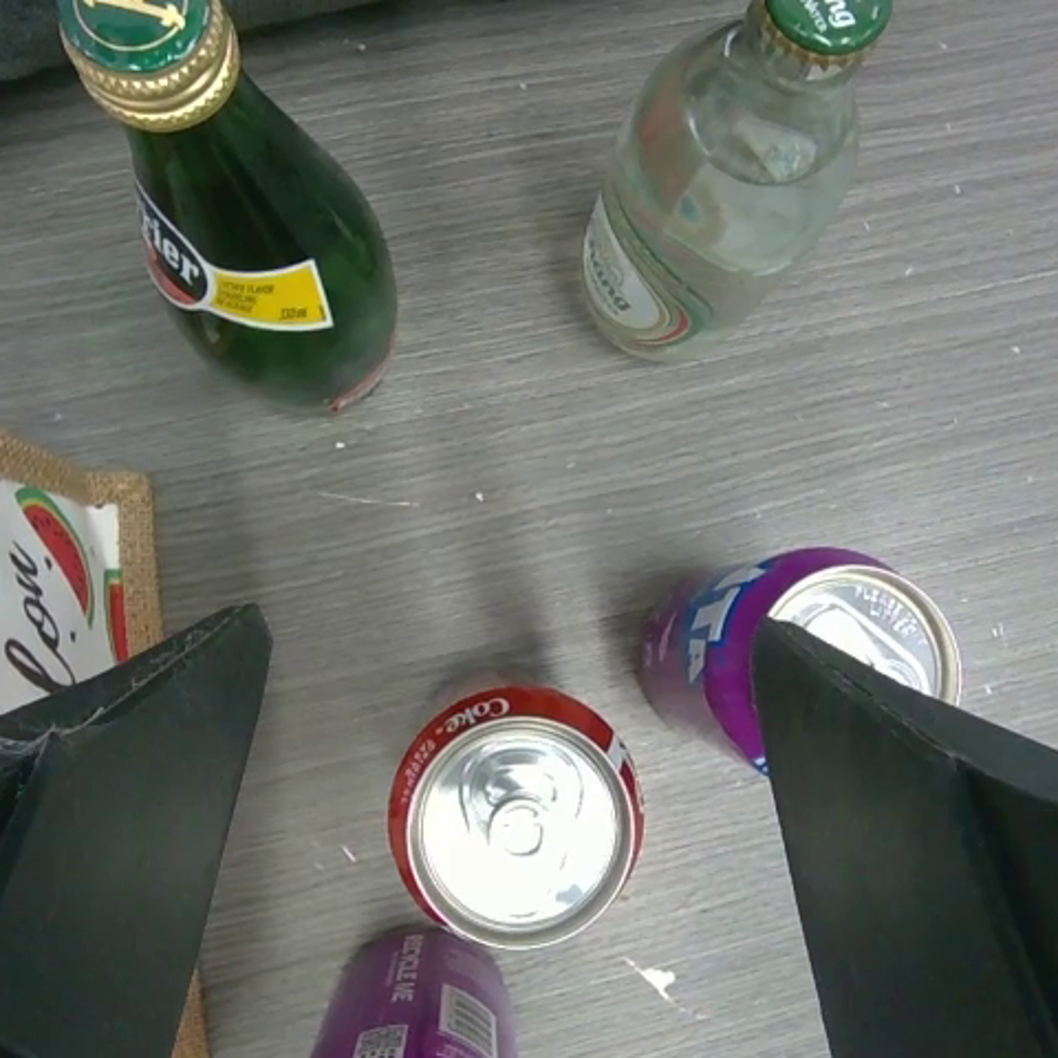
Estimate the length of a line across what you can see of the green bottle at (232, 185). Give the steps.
Physical span ≈ 4.5 cm
Opposite edges: (147, 239), (309, 137)
Span in the image = sqrt((309 - 147)^2 + (239 - 137)^2) = 191 px
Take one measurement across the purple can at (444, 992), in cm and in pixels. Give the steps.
Physical span ≈ 5.6 cm
Opposite edges: (336, 992), (505, 992)
Span in the image = 505 - 336 = 169 px
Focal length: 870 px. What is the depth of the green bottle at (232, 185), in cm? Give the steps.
Distance from the camera = focal length * physical span / span in the image = 870 * 4.5 / 191 = 20.5 cm
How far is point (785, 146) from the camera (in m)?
0.20
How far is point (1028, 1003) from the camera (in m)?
0.07
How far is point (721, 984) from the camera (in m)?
0.31
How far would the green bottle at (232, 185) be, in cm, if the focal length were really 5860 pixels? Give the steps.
Distance from the camera = focal length * physical span / span in the image = 5860 * 4.5 / 191 = 138.1 cm
